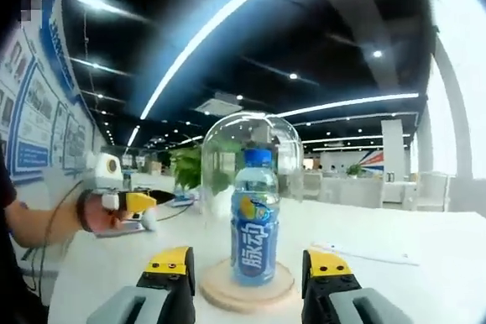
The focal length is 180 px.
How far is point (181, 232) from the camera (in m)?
0.482
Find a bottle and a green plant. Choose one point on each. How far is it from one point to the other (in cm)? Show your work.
Bottle: pixel (255, 196), depth: about 22.8 cm
Green plant: pixel (354, 169), depth: about 328.5 cm
Difference across the image: about 220.1 cm
Depth difference = 328.5 - 22.8 = 305.7 cm
Total distance = sqrt(difference across the image^2 + depth difference^2) = sqrt(220.1^2 + 305.7^2) = 376.7 cm
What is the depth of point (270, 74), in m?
3.020
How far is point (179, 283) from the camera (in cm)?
6.4
